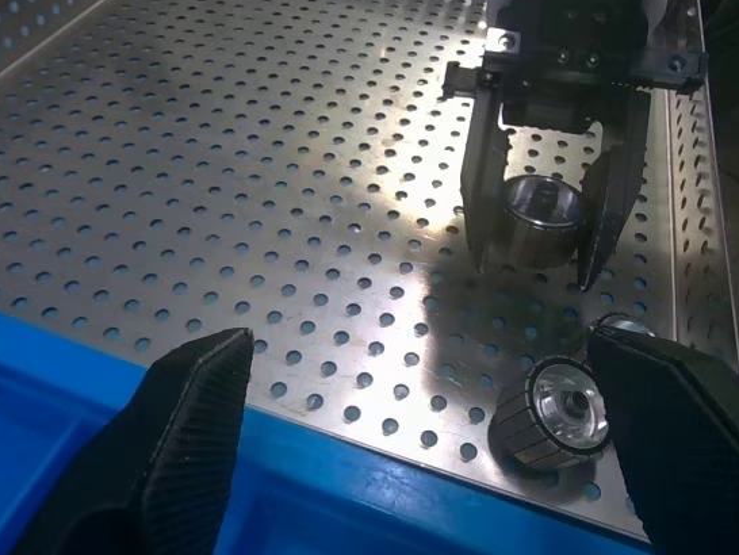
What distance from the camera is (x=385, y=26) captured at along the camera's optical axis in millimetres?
395

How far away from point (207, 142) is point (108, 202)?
0.07 metres

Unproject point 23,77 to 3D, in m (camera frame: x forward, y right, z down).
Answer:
(0.336, -0.221, -0.128)

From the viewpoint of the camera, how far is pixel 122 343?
0.717 feet

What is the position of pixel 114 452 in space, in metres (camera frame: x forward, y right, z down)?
(0.063, -0.031, 0.021)

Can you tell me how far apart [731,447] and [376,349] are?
0.546ft

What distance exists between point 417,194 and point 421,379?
0.360 feet

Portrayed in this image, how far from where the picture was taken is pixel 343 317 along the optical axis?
23.1cm

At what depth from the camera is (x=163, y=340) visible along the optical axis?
0.22 metres

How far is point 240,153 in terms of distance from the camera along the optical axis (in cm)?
29.9

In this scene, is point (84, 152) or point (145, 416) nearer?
point (145, 416)

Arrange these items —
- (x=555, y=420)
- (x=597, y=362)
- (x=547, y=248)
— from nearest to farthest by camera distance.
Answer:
1. (x=597, y=362)
2. (x=555, y=420)
3. (x=547, y=248)

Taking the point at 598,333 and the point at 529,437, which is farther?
the point at 529,437

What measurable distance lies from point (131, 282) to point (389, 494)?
169 mm

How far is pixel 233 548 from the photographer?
138 mm

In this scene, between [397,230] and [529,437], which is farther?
[397,230]

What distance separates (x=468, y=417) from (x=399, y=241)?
3.73 inches

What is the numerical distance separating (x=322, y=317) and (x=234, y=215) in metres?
0.08

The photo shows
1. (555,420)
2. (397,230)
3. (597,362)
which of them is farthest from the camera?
(397,230)

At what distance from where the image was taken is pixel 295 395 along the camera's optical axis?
207mm

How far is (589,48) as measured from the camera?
0.19 meters

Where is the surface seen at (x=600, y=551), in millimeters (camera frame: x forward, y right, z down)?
(114, 51, 60)

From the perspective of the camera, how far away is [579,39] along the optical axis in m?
0.19
